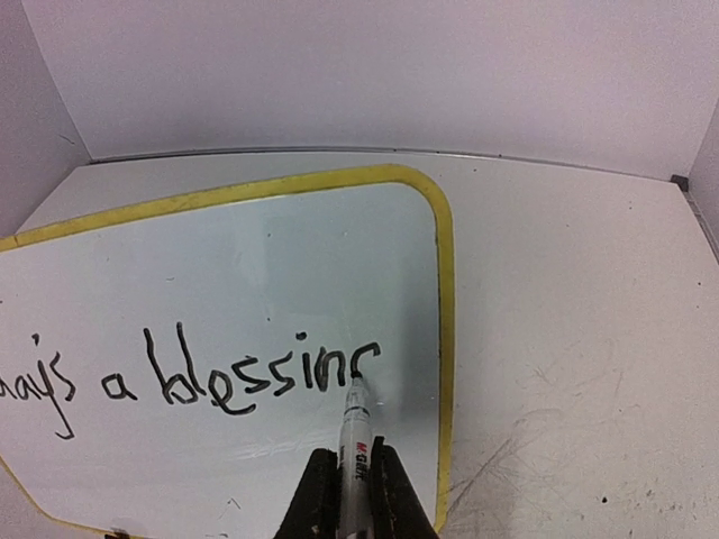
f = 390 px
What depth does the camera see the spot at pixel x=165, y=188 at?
Close to 54 centimetres.
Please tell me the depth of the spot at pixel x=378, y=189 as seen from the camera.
Close to 12 centimetres.
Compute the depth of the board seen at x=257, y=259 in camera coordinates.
That's 13 centimetres.
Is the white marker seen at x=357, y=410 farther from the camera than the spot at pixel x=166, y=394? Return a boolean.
False
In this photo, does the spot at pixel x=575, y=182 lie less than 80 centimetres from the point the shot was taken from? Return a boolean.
True
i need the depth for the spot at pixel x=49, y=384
The spot at pixel x=49, y=384 sits about 15 centimetres away.
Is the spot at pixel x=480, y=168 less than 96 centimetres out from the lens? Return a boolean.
True
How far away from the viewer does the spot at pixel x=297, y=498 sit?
Approximately 7 centimetres.
